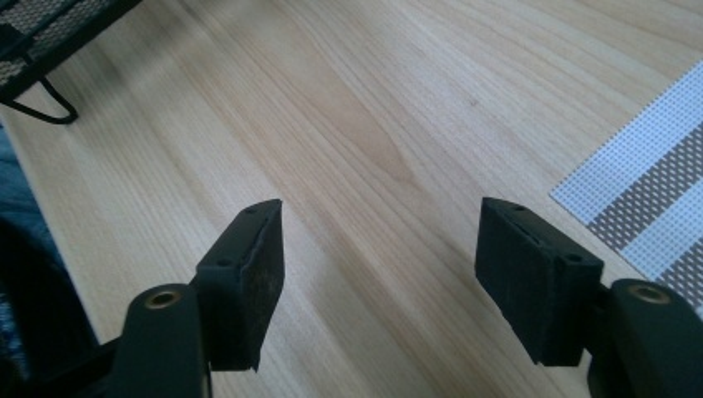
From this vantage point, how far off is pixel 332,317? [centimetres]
12.1 cm
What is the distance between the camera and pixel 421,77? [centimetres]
14.3 cm
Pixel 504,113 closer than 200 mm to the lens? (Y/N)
Y
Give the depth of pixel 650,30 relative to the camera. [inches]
5.2 in
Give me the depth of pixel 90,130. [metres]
0.165 m
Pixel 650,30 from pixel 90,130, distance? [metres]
0.234 m
